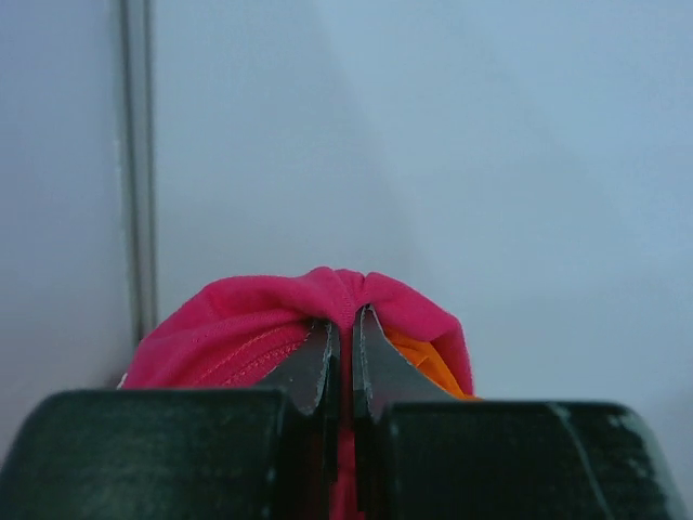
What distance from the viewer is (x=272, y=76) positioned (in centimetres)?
44.9

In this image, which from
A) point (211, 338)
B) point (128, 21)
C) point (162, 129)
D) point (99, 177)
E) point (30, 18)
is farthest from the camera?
point (162, 129)

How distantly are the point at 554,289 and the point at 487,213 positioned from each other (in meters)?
0.148

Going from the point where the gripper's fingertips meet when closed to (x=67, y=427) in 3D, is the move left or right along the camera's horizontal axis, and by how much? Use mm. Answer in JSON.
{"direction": "left", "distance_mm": 20}

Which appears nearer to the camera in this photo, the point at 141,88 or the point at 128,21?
the point at 128,21

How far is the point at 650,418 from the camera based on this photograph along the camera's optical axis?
2.165 feet

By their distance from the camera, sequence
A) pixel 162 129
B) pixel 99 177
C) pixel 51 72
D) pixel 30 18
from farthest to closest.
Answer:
pixel 162 129
pixel 99 177
pixel 51 72
pixel 30 18

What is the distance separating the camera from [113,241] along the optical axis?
522mm

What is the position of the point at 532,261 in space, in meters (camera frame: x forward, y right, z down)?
(0.536, 0.227, 0.000)

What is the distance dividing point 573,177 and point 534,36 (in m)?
0.158

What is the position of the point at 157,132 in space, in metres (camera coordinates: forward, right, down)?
(0.493, -0.228, -0.151)

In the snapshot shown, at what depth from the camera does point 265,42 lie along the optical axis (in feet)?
1.418

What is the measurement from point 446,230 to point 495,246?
0.065m

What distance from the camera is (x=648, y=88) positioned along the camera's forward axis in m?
0.421

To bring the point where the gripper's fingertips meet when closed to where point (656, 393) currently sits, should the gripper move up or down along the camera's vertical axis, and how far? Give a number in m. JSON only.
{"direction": "down", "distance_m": 0.180}

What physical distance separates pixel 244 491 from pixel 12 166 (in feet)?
1.369

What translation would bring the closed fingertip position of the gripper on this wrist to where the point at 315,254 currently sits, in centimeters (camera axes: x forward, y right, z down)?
(41.1, -4.7, -2.9)

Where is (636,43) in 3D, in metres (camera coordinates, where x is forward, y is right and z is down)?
(0.401, 0.271, -0.208)

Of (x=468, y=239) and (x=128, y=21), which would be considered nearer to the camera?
(x=128, y=21)

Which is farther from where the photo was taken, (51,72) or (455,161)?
(455,161)

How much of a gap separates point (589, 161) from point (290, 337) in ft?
1.498

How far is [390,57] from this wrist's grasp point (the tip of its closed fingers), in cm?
36.2

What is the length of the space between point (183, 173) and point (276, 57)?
7.22 inches

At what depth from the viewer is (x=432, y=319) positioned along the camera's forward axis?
0.146m

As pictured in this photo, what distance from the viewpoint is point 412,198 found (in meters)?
0.508

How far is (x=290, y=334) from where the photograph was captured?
0.130 metres

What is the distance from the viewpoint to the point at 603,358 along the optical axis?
60.6 centimetres
